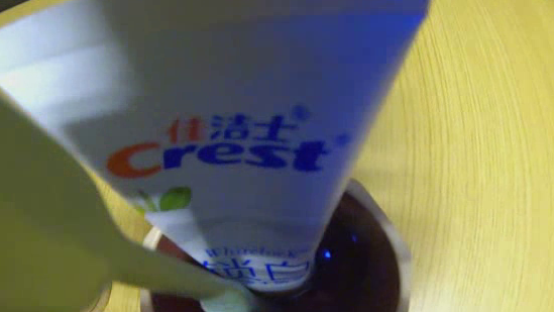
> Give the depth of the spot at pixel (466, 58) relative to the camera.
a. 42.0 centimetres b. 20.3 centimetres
b.
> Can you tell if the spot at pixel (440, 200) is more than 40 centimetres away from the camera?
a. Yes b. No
b.
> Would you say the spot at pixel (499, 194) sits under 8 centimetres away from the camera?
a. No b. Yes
a.
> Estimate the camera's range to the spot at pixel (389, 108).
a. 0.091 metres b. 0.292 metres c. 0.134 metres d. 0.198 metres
d.
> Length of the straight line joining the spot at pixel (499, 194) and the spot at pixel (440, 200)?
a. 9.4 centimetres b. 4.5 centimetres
b.
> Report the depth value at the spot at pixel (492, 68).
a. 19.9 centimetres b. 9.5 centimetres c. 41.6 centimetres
a.
